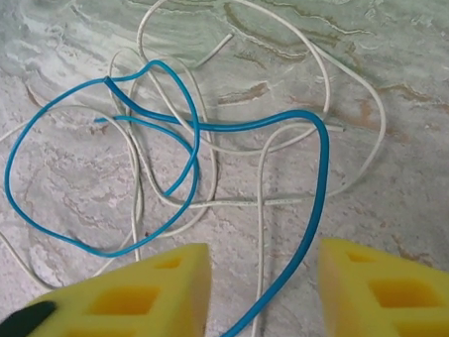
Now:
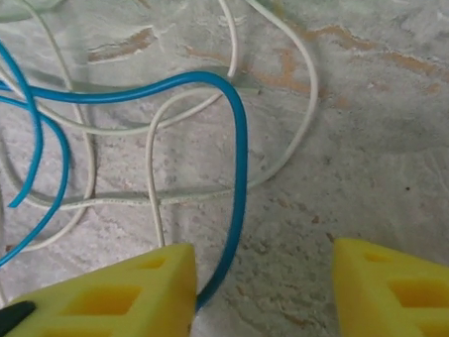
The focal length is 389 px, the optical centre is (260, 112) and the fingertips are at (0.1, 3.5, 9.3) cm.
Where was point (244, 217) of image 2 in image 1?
[323, 219]
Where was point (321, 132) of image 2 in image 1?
[389, 159]
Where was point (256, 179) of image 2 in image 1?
[334, 191]
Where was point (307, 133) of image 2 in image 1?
[378, 159]
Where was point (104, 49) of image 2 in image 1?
[230, 96]
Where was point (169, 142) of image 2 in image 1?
[274, 163]
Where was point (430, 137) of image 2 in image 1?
out of view
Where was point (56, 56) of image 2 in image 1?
[195, 100]
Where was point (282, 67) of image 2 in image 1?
[361, 112]
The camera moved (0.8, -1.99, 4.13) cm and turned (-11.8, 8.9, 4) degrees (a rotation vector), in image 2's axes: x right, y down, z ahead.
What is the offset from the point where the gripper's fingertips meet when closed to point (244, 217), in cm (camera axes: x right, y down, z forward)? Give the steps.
Same point in image 1: (323, 219)
Lens distortion: small
Corrected for the turn = (323, 219) rotated by (11.8, -8.9, -4) degrees = (265, 133)
Shift in y = 133 - 217 = -84 px
Pixels from centre = 133 - 112 = 21 px
Depth = (focal length · move down - pixels from centre · move ahead) / shift = (389 · (-1.99) - 21 · 4.13) / (-84) = (-774.11 - 86.73) / (-84) = -860.84 / (-84) = 10.2 cm
Right of the camera = (x - centre x) · depth / focal length = (244 - 260) · 10.2 / 389 = -0.4 cm
Down from the camera = (y - centre y) · depth / focal length = (217 - 112) · 10.2 / 389 = 2.8 cm
From the fingertips = (right, down, depth) - fingertips = (-0.4, 2.8, 10.2) - (0.1, 3.5, 9.3) = (-0.5, -0.7, 0.9) cm
Between the fingers? maybe
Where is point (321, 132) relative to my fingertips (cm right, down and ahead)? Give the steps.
Same point in image 1: (389, 159)
Lens distortion: small
Corrected for the turn = (389, 159) rotated by (11.8, -8.9, -4) degrees = (325, 72)
Shift in y = 72 - 132 = -60 px
Pixels from centre = 72 - 112 = -40 px
Depth = (focal length · move down - pixels from centre · move ahead) / shift = (389 · (-1.99) - (-40) · 4.13) / (-60) = (-774.11 - (-165.2)) / (-60) = -608.91 / (-60) = 10.1 cm
Right of the camera = (x - centre x) · depth / focal length = (321 - 260) · 10.1 / 389 = 1.6 cm
Down from the camera = (y - centre y) · depth / focal length = (132 - 112) · 10.1 / 389 = 0.5 cm
From the fingertips = (right, down, depth) - fingertips = (1.6, 0.5, 10.1) - (0.1, 3.5, 9.3) = (1.5, -3.0, 0.8) cm
Between the fingers? no
